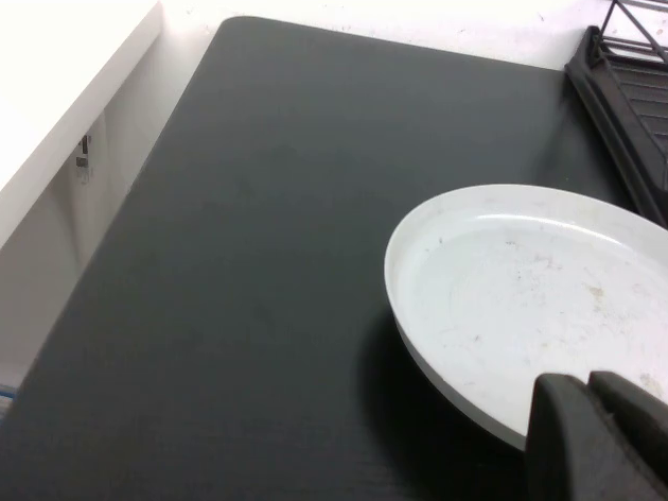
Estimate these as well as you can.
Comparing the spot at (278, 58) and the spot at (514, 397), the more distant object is the spot at (278, 58).
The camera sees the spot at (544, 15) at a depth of 0.63 metres.
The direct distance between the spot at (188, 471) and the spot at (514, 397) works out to 0.15 metres.
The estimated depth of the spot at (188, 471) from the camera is 0.26 metres.
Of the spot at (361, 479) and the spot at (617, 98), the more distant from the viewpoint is the spot at (617, 98).
